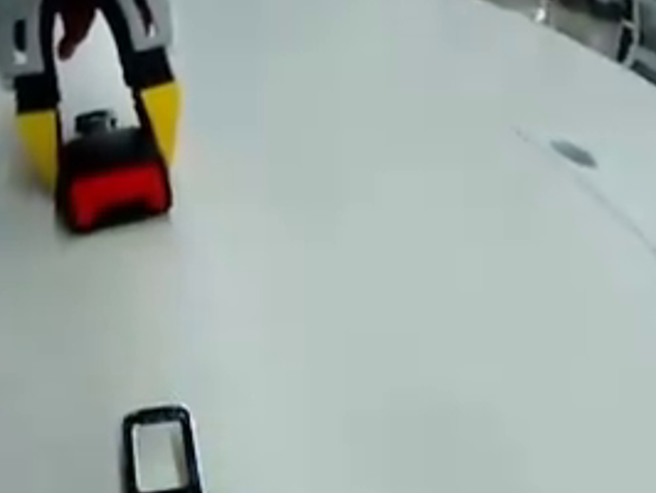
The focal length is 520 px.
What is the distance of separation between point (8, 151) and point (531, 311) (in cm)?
32.5

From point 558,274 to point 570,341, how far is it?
48mm

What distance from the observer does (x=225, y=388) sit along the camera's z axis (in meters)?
0.167

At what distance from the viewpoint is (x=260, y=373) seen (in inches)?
6.86

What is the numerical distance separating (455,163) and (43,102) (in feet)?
0.791

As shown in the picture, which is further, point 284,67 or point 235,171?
point 284,67

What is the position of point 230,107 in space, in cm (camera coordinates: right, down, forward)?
(-6.4, -10.2, 36.4)

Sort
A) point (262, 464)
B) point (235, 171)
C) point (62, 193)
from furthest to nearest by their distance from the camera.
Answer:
point (235, 171) → point (62, 193) → point (262, 464)

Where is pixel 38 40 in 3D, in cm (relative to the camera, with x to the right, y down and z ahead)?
(-13.6, -11.7, 22.7)

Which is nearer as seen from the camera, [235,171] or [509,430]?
[509,430]

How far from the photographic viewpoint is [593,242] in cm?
28.7

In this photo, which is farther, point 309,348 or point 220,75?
point 220,75

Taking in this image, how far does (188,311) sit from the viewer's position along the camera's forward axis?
0.194 metres

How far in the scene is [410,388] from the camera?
0.586ft

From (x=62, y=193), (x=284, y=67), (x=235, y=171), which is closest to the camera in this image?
(x=62, y=193)

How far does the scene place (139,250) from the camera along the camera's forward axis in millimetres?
222

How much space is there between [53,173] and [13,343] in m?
0.104

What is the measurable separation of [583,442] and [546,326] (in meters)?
0.058

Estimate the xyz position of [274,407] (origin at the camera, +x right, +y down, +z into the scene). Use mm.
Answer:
(-17, 52, 163)

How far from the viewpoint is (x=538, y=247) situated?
0.878 feet

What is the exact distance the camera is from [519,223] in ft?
0.931

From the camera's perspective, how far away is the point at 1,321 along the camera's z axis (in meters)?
0.178

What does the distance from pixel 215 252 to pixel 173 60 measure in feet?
1.016
